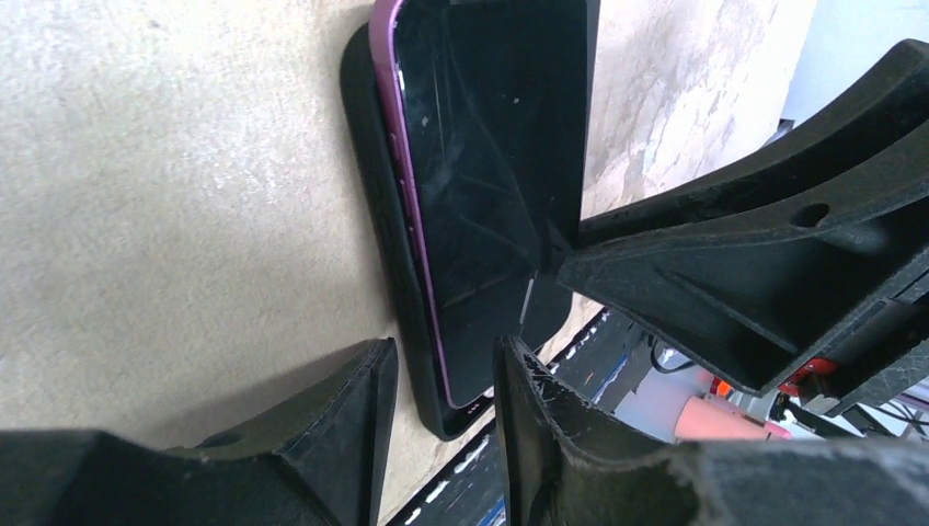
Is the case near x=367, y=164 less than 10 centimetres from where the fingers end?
yep
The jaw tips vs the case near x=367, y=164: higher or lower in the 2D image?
lower
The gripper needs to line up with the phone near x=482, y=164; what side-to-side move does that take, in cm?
1.1 to the right
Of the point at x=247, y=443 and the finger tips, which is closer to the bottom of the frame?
the point at x=247, y=443
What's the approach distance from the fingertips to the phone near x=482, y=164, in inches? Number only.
1.1
